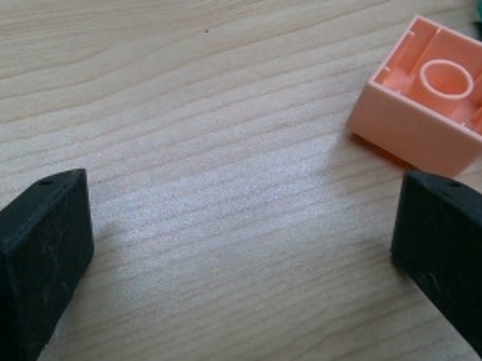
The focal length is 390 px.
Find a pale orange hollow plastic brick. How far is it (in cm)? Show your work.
Position in the image: (441, 91)
Endpoints: (408, 161), (466, 36)
Apparent size = √((466 - 408)² + (161 - 36)²) = 138 px
Real size ≈ 3.6 cm
Distance from the camera = focal length × real size / apparent size = 390 × 3.6 / 138 = 10.2 cm
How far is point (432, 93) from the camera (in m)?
0.098
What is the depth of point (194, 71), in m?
0.132
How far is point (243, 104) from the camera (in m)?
0.125
